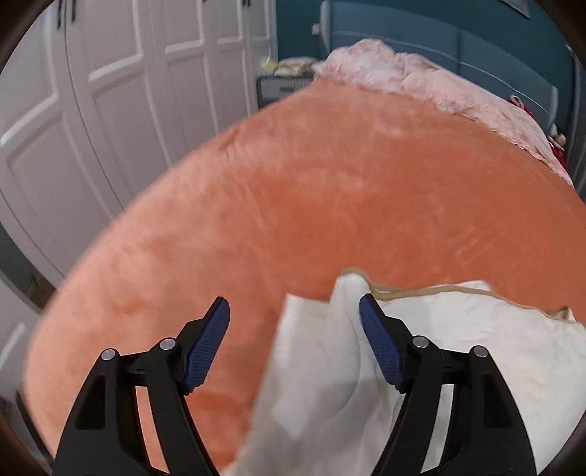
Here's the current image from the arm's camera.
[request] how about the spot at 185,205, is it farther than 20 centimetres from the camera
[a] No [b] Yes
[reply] b
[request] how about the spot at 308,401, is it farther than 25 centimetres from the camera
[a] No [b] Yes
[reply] a
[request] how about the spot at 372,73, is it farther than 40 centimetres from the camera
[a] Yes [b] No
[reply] a
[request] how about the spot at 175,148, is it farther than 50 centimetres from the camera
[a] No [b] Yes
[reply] b
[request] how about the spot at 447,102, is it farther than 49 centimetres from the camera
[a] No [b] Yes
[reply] b
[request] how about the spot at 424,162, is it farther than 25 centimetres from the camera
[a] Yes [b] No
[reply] a
